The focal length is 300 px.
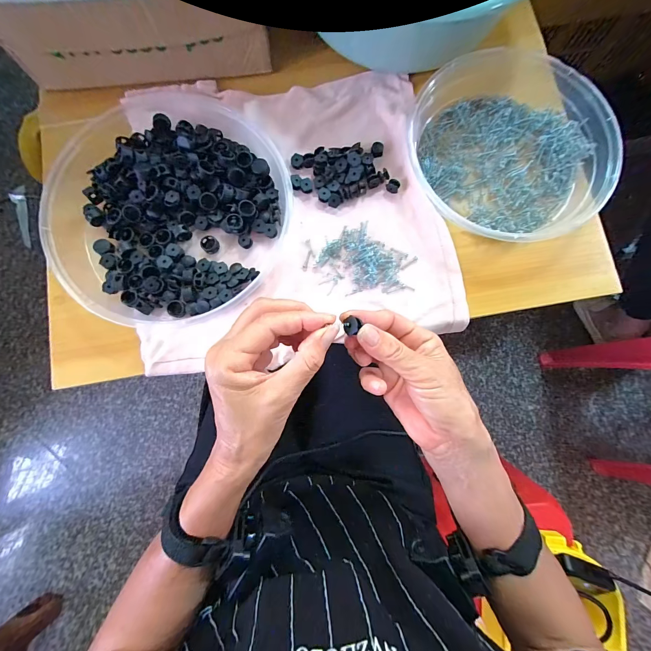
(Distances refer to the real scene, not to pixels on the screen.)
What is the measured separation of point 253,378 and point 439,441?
0.487 feet

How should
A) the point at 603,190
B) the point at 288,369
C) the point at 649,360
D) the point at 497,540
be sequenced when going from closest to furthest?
the point at 288,369 → the point at 497,540 → the point at 603,190 → the point at 649,360

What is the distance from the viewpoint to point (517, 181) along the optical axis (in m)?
0.319

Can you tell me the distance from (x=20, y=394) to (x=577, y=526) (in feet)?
4.951

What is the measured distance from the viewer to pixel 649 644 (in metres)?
0.728

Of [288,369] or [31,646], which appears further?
[31,646]

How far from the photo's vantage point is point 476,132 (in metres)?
0.328

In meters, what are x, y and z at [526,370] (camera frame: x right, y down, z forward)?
(0.561, 0.127, 0.832)

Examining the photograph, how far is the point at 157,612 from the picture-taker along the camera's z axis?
22.8 cm

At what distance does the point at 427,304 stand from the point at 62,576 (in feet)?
3.528

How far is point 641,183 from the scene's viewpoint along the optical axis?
0.722 meters

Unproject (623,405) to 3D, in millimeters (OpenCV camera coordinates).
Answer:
(812, 217, 812)

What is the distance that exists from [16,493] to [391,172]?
1133 mm

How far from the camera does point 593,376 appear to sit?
81.8cm

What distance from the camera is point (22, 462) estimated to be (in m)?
0.774

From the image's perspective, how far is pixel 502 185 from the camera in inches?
12.62

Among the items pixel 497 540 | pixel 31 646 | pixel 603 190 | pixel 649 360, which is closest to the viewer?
pixel 497 540

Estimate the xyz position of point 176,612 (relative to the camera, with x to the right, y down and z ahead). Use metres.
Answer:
(-0.118, 0.228, 0.237)

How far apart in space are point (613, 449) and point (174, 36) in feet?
3.972

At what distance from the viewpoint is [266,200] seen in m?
0.308

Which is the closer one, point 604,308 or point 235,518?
point 235,518

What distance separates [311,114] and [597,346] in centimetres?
82.5

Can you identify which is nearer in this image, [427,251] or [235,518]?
[235,518]
